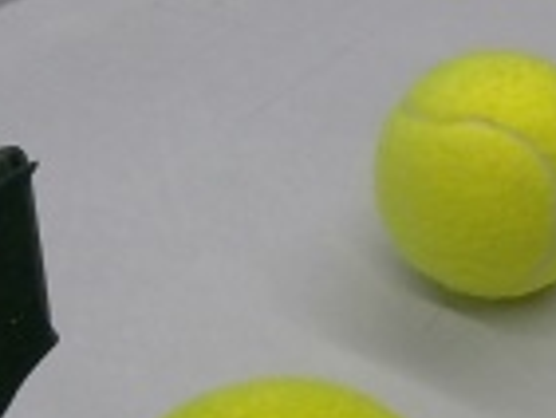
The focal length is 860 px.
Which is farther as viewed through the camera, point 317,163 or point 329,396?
point 317,163

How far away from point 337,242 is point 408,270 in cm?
2.6

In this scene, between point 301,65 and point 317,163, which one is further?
point 301,65

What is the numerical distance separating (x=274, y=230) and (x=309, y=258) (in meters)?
0.019

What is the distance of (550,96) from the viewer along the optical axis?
20.3 cm

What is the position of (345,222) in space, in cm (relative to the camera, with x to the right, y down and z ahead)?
(2.2, 0.4, 27.5)

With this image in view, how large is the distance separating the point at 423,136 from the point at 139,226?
11.4 cm

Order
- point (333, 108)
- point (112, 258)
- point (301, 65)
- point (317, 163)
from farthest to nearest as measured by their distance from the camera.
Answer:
point (301, 65) > point (333, 108) > point (317, 163) > point (112, 258)

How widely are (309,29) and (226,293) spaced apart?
18.4cm

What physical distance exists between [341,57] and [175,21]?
0.313ft

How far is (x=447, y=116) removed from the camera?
206 millimetres

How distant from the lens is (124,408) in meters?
0.224

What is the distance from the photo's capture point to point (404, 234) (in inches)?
8.76

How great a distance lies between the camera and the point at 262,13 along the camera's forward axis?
1.381 ft

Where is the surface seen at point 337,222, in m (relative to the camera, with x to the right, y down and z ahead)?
(0.020, 0.004, 0.276)

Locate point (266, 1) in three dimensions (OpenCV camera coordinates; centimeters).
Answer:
(-0.5, -10.5, 43.3)

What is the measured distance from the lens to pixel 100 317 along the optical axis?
0.833 feet

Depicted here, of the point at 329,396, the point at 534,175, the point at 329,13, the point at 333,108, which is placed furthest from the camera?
the point at 329,13

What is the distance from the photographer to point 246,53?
38.6 cm

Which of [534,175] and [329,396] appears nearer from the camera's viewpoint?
[329,396]

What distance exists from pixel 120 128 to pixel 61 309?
10.4 cm

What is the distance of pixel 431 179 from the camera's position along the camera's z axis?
0.678 ft

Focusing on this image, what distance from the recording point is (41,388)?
23.3 cm
